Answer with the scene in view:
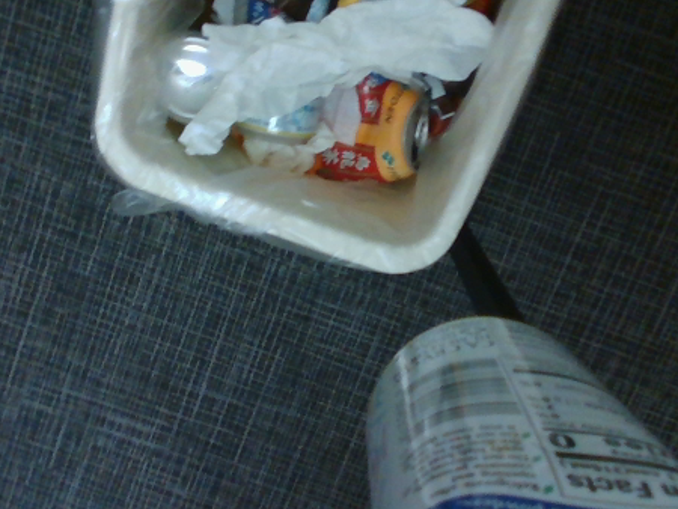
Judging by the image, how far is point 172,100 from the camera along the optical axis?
1.693 ft

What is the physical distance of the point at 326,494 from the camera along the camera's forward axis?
936mm

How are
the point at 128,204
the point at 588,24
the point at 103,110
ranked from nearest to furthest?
the point at 103,110 → the point at 128,204 → the point at 588,24

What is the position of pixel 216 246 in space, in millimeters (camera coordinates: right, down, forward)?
(-117, -8, 868)

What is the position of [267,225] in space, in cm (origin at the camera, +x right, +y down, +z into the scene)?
(-4.0, -1.6, 50.7)

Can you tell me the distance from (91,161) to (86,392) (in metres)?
0.232

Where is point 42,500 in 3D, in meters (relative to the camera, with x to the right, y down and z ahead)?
(-0.302, 0.252, 0.944)

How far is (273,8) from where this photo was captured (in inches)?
20.51

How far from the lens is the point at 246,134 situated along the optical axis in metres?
0.573

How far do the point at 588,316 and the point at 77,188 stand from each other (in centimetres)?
49.8

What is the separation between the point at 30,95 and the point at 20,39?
0.164ft

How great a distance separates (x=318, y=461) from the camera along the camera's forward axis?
3.038 ft

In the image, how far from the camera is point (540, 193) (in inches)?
33.31

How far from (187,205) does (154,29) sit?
0.098 meters

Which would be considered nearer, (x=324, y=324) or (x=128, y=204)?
(x=128, y=204)

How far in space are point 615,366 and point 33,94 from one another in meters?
0.604

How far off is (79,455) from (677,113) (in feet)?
2.172

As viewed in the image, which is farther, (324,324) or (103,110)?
(324,324)

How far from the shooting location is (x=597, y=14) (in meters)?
0.803

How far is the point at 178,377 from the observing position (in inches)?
35.61

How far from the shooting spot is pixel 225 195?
0.502 m

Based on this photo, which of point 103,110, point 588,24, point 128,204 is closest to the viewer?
point 103,110
